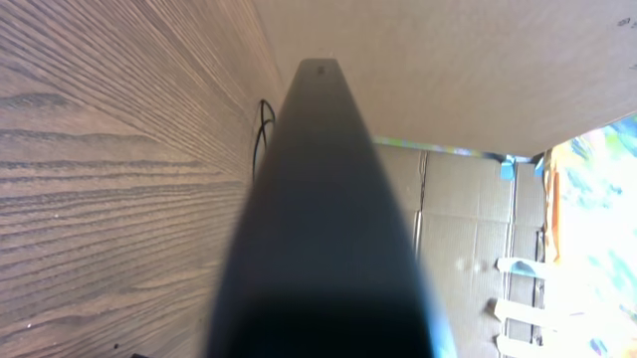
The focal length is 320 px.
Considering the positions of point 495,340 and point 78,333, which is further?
point 495,340

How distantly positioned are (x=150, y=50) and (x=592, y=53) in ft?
2.07

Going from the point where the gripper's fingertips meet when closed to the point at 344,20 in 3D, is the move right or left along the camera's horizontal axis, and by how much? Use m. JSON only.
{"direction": "right", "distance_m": 0.041}

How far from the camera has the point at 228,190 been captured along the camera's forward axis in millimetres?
461

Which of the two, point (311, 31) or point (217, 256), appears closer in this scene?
point (217, 256)

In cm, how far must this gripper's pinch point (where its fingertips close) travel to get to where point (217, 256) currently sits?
38.6

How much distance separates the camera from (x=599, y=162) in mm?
1093

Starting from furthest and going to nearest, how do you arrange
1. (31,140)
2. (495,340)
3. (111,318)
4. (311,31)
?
(495,340) > (311,31) > (111,318) > (31,140)

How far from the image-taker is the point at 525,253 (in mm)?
1070

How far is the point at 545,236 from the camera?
1.07 metres

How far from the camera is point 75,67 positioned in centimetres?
17.9

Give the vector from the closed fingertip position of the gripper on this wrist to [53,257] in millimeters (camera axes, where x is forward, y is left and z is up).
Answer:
(85, 149, -10)

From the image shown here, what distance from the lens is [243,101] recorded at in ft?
1.56

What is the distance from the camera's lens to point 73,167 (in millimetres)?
186

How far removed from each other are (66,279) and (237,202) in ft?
1.05

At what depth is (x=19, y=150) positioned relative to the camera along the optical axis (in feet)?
0.51

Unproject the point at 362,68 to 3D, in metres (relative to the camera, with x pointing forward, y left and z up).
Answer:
(0.636, -0.086, 0.220)

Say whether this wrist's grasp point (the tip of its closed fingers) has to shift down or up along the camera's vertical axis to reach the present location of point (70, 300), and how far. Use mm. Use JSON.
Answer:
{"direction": "down", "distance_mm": 40}

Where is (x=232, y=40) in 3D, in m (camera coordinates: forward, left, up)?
(0.403, 0.109, 0.175)

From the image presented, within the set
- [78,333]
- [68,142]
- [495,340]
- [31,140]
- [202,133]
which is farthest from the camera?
[495,340]

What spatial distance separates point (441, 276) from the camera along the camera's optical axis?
1.09 meters

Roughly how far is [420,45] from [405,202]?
26.51 inches

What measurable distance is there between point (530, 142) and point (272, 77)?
30.53 inches

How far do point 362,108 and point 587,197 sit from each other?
86.3 centimetres

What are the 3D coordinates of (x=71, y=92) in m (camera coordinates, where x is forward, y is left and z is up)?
(0.178, 0.138, 0.049)
